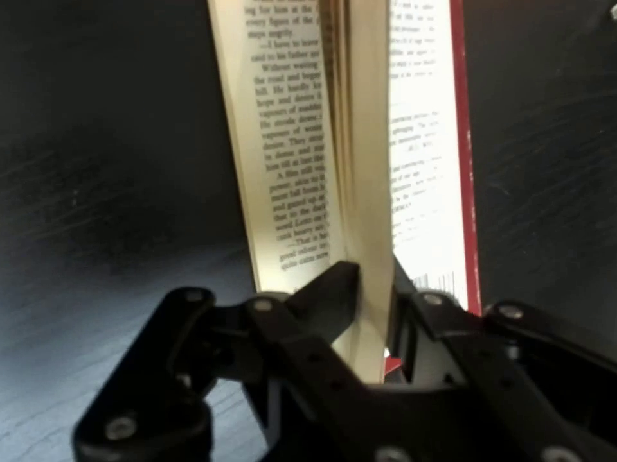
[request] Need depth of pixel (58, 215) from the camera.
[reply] Maybe 0.145 m.
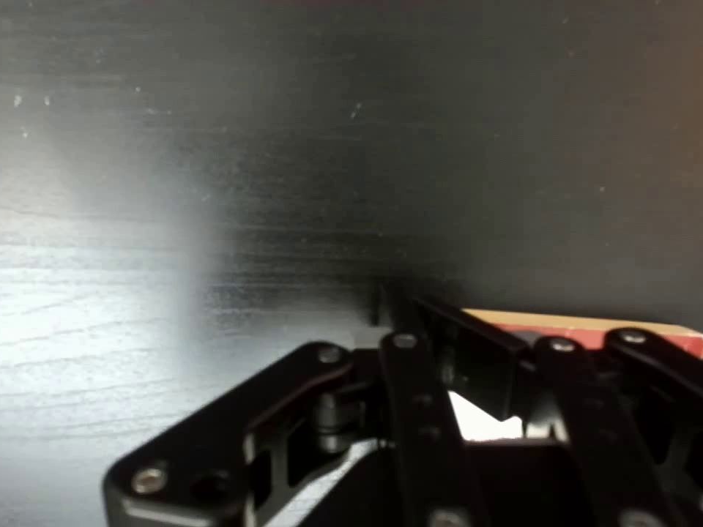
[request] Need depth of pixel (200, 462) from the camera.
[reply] Maybe 0.086 m.
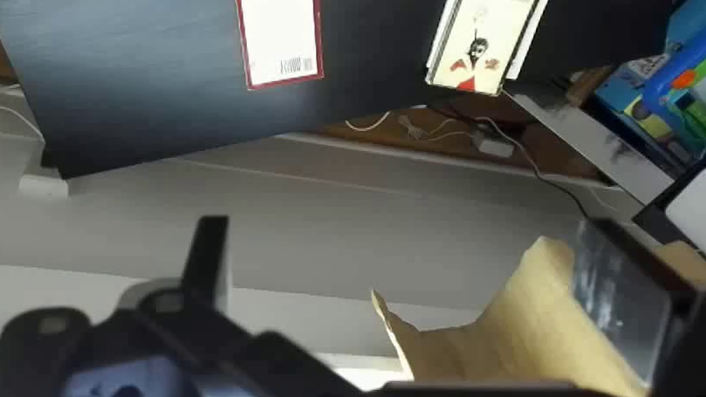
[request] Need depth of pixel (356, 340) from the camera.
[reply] Maybe 0.995 m.
